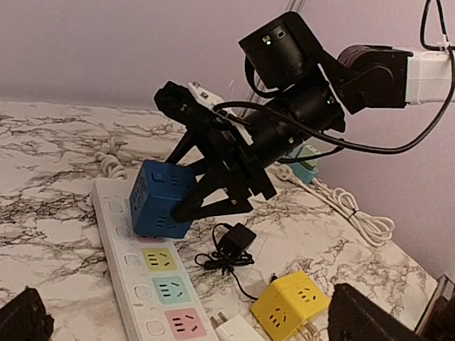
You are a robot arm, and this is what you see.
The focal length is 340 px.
to avoid bumping into the blue cube at column 163, row 183, should the gripper go left or right?
Answer: Right.
Spatially speaking, is the white power strip at column 170, row 332 on the right-hand side of the gripper?
Answer: No.
Going by the picture alone, is the blue cube at column 163, row 183 up or down from the white power strip at column 170, row 332? One word.
Answer: Up.
